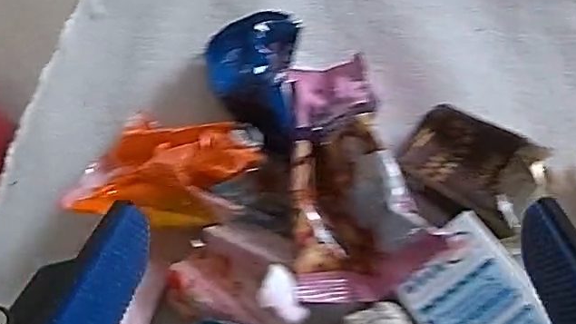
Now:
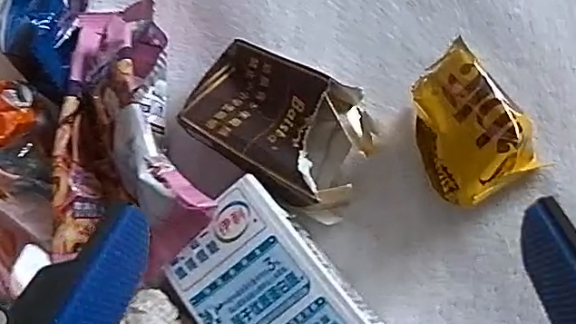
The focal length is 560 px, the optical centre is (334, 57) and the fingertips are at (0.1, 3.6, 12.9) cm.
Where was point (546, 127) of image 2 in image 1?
out of view
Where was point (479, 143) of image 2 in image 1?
out of view
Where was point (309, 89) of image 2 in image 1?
[506, 147]
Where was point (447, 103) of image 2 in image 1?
out of view
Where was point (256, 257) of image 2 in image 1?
[476, 275]
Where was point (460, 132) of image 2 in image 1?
out of view
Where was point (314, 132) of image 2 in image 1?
[506, 181]
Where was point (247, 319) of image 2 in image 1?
out of view
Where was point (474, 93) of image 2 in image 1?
out of view
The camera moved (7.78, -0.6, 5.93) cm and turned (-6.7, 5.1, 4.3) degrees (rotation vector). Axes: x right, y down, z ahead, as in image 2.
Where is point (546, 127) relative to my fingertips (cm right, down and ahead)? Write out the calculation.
Same point in image 1: out of view, so can't triangulate
Estimated depth ≈ 23.2 cm
Right of the camera ≈ 9.3 cm
Down from the camera ≈ 3.1 cm
From the fingertips = (right, down, depth) - fingertips = (9.3, 3.1, 23.2) - (0.1, 3.6, 12.9) = (9.2, -0.5, 10.3) cm
Would the fingertips close on that exact spot? no
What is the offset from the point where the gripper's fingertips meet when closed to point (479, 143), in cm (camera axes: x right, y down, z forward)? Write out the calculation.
Same point in image 1: out of view, so can't triangulate
Estimated depth ≈ 20.6 cm
Right of the camera ≈ 5.5 cm
Down from the camera ≈ 3.3 cm
From the fingertips = (right, down, depth) - fingertips = (5.5, 3.3, 20.6) - (0.1, 3.6, 12.9) = (5.4, -0.3, 7.7) cm
Would the fingertips close on that exact spot? no
